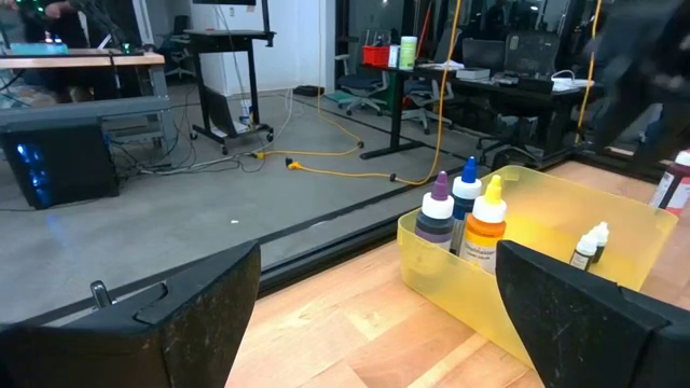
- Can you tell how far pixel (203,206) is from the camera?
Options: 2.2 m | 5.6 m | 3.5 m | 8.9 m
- 2.2 m
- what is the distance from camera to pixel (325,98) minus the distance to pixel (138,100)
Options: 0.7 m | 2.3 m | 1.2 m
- 2.3 m
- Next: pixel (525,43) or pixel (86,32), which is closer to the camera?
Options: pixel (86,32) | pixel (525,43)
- pixel (86,32)
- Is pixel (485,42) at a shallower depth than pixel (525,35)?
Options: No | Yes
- Yes
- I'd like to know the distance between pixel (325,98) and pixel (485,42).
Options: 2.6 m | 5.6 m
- 2.6 m
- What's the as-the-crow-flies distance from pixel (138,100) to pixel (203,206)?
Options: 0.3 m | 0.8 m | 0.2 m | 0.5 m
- 0.8 m
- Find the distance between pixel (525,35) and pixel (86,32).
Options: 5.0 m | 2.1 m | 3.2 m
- 3.2 m
